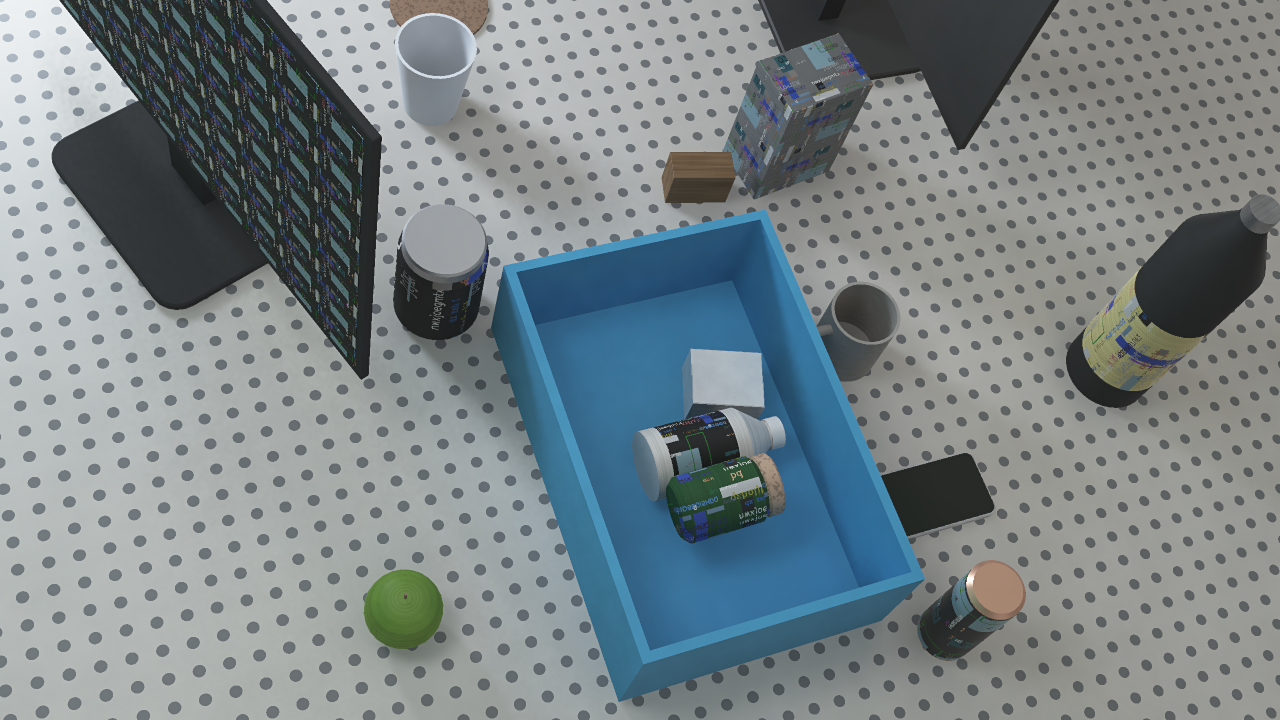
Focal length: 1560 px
<question>How much distance separates the camera from the block @ (698,177)? (in feet)</question>
<answer>5.1</answer>
<question>Where along the depth axis is the jar @ (725,497), counting from the camera? (in feet)</question>
<answer>4.5</answer>
<question>Depth reading at the bottle @ (700,445)? (in feet)</question>
<answer>4.6</answer>
<question>I'd like to know the distance between the block @ (698,177) and point (153,151). (in feet)</question>
<answer>1.8</answer>
<question>At what distance from the camera does the box @ (722,382) appear? (in feet)</question>
<answer>4.8</answer>
